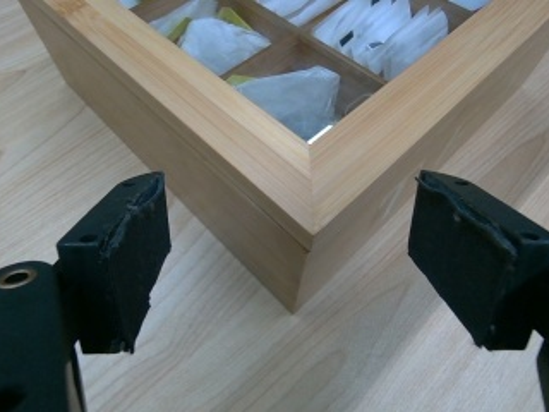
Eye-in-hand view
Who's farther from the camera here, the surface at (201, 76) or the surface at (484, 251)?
The surface at (201, 76).
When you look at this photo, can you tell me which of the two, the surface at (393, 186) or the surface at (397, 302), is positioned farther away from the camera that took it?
The surface at (397, 302).
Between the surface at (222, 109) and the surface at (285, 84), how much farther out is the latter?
Roughly 2.7 centimeters.
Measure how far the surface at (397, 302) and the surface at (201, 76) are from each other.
Roughly 13.8 centimeters.
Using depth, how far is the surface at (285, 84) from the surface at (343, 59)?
Roughly 3.1 centimeters.
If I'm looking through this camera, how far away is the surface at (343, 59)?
Roughly 16.6 centimeters.
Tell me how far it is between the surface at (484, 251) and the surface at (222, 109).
Roughly 9.3 centimeters.
